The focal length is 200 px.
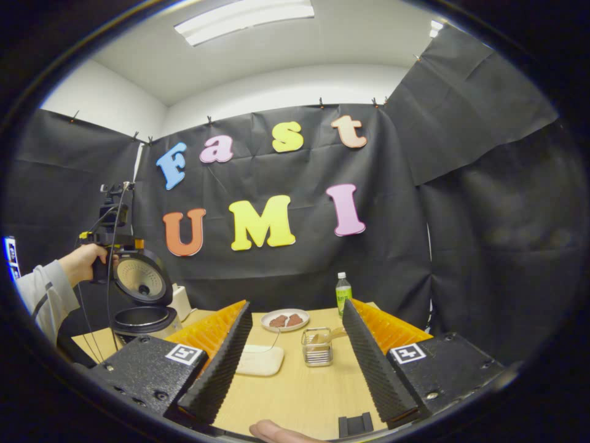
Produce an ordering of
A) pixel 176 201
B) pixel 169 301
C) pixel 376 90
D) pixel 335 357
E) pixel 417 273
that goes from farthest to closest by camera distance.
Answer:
pixel 376 90 > pixel 176 201 > pixel 417 273 > pixel 169 301 > pixel 335 357

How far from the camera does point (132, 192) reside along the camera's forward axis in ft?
3.306

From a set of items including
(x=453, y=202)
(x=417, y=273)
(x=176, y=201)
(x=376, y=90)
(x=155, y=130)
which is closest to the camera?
(x=453, y=202)

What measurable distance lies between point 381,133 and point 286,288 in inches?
46.07

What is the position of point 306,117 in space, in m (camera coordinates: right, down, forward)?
(0.074, -0.764, 1.122)

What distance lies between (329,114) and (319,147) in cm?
33.5

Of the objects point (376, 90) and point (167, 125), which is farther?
point (167, 125)

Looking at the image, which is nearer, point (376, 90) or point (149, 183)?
point (149, 183)

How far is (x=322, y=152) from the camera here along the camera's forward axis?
1.070 meters

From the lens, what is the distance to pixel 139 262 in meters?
0.478

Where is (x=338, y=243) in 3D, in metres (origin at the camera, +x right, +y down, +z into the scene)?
(0.221, 0.124, 0.973)

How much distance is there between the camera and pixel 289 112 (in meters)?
1.134

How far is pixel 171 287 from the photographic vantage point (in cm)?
52.4

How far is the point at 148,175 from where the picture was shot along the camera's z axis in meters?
1.085

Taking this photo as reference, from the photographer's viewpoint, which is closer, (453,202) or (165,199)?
(453,202)

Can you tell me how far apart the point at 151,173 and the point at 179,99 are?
169.1 cm

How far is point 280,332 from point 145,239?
102.9 centimetres

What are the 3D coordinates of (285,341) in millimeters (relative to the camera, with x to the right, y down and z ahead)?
(-31, 448, 539)

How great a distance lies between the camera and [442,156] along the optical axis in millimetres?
690

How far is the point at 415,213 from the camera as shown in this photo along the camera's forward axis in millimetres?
933

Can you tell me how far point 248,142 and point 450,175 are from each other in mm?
1140

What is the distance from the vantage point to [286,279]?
0.974 meters

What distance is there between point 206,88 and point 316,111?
179.3 cm
